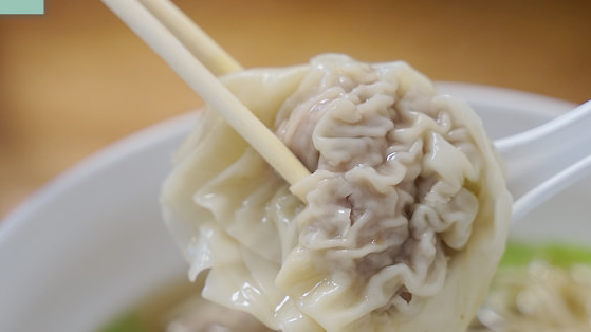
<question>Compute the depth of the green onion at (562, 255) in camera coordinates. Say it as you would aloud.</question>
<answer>Two hundred seventy-three millimetres.</answer>
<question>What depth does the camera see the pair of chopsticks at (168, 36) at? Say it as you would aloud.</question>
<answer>One hundred seventy-nine millimetres.</answer>
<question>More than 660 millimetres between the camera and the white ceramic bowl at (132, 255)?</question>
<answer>No.</answer>
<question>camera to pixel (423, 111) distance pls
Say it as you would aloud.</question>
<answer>One hundred eighty-two millimetres.</answer>
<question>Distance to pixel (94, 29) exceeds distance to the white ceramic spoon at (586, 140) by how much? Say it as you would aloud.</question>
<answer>Ninety-six millimetres.</answer>
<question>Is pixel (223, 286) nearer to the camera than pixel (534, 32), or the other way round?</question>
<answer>Pixel (223, 286).</answer>
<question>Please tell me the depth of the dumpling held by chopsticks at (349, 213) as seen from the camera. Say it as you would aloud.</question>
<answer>One hundred seventy-four millimetres.</answer>
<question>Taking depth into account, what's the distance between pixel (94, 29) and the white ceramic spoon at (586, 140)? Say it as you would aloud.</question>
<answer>One hundred forty-five millimetres.</answer>
